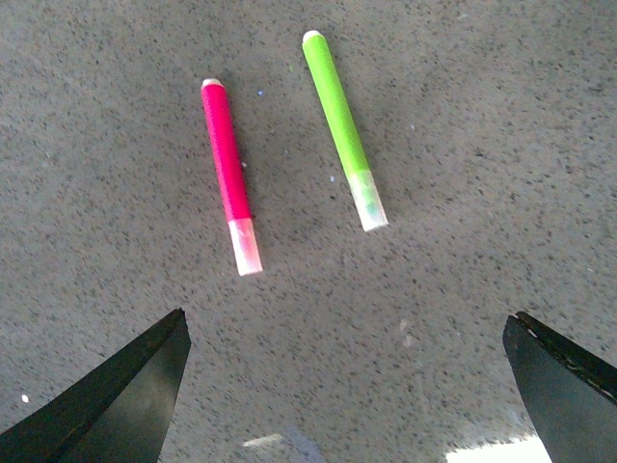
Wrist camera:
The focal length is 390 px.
Prompt: Does the pink pen at x=217, y=111 appear on the left or right relative to the tool tip?
Response: From the hand's current position, the pink pen at x=217, y=111 is to the left.

Prompt: What translation of the gripper, in its own frame, lands the fingertips on the green marker at x=315, y=48 (cm)?
Response: In the tool frame, the green marker at x=315, y=48 is offset from the fingertips by 0.4 cm to the left, 5.2 cm up and 18.8 cm forward.

Prompt: Find the depth of the pink pen at x=217, y=111. (Unit: cm)
Response: The z-distance from the camera to the pink pen at x=217, y=111 is 24.9 cm.

Prompt: For the hand to aim right at the pink pen at x=217, y=111, up or down according to its camera?
Response: In the wrist camera image, pointing straight at the pink pen at x=217, y=111 requires the gripper to move up.

